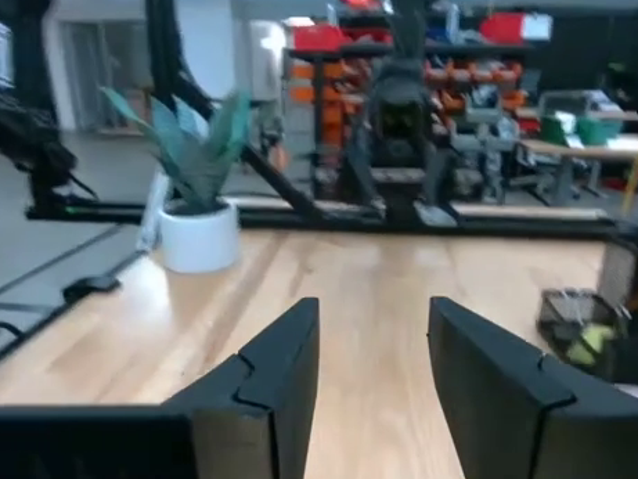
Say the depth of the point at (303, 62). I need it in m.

2.546 metres

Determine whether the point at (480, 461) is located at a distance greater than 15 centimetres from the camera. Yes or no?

No

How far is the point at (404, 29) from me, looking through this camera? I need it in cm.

57.6 centimetres

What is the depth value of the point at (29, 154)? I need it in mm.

702 millimetres

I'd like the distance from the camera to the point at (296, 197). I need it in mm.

705 millimetres

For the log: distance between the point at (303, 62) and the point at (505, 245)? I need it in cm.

217.9 centimetres

